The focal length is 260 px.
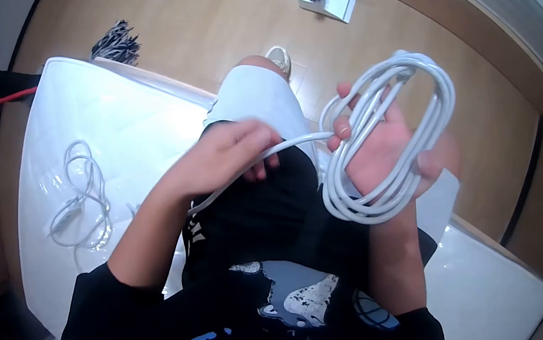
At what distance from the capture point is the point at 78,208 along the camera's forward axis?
557 millimetres

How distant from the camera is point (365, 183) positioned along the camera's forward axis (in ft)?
0.937

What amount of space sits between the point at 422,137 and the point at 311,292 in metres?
0.228

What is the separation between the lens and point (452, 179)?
37.5 centimetres

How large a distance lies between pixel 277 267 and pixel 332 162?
151 mm

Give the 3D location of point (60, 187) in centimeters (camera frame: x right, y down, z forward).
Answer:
(-60.1, 4.2, 55.5)

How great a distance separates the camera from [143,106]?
0.519m

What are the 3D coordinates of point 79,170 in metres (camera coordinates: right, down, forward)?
(-0.499, -0.005, 0.540)

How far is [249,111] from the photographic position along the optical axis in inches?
15.48

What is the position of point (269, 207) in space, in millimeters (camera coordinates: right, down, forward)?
(-2, 56, 390)

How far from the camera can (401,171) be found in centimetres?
25.2

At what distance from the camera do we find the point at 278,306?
0.280m

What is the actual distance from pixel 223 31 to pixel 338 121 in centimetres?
93.3

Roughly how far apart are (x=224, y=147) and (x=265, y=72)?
8.41 inches

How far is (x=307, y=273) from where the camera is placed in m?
0.313

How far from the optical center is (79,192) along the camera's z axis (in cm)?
53.4
